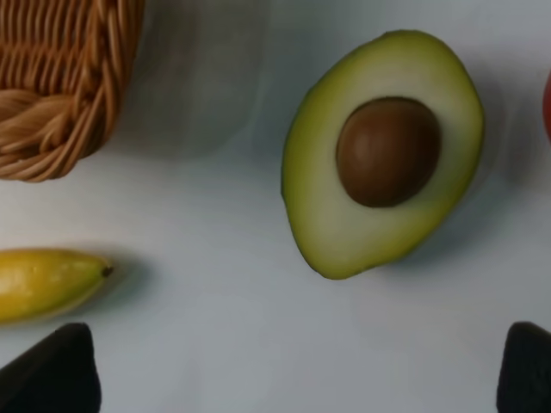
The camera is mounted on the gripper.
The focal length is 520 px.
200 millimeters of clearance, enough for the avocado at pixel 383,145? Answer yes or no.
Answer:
Yes.
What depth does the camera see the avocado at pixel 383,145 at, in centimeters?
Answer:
About 17.3 centimeters.
